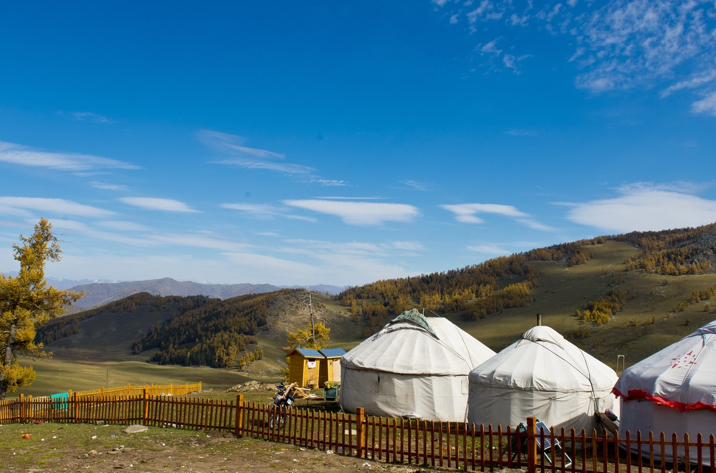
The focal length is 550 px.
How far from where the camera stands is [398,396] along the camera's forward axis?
18.1 meters

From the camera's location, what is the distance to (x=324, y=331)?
1695 inches

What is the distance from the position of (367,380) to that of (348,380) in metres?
1.07

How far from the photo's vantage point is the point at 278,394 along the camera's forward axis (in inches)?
674

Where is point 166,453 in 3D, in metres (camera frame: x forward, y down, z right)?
(11.90, 4.67, -4.10)

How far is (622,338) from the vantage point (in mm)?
63055

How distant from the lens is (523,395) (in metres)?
14.9

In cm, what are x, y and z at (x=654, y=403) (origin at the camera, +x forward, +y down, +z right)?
(1201, 376, 669)

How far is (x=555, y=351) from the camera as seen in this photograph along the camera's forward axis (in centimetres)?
1598

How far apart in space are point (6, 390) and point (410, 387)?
22588mm

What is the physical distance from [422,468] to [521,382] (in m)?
5.10

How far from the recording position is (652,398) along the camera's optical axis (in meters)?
11.9

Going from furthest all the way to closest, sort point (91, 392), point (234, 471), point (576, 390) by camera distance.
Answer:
point (91, 392)
point (576, 390)
point (234, 471)

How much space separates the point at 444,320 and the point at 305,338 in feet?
75.1

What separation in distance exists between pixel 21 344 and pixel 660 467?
29256 mm

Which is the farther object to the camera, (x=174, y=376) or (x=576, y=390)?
(x=174, y=376)

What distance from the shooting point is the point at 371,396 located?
18581 millimetres

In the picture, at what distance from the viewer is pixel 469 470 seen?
1087 cm

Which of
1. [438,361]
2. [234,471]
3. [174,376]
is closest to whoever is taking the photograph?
[234,471]

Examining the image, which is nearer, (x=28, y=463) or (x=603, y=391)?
(x=28, y=463)

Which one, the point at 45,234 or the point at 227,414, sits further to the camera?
the point at 45,234

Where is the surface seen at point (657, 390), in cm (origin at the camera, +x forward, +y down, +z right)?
(1192, 344, 670)

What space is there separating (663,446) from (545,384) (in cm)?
613
